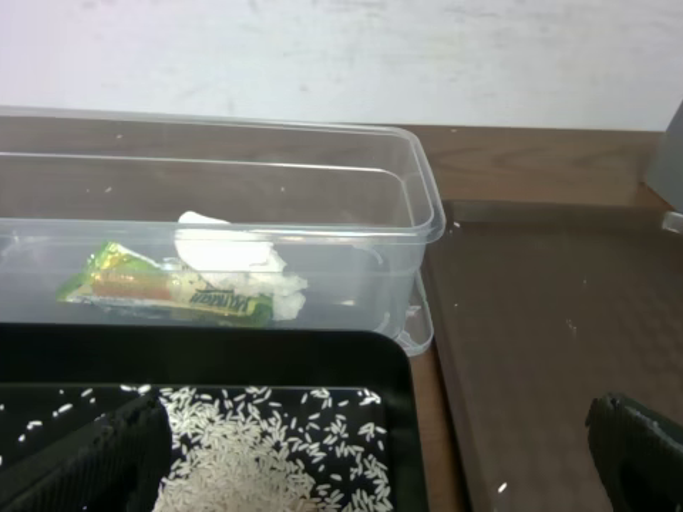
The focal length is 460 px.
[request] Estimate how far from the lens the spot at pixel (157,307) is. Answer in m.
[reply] Approximately 0.274 m.
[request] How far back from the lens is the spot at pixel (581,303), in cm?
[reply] Approximately 33.9 cm.
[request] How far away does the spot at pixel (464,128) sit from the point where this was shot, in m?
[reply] Approximately 0.594 m.
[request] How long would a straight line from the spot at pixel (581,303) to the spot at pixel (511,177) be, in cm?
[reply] Approximately 20.5 cm.
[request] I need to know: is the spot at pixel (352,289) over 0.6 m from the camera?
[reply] No.
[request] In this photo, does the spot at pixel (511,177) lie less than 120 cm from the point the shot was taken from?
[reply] Yes.
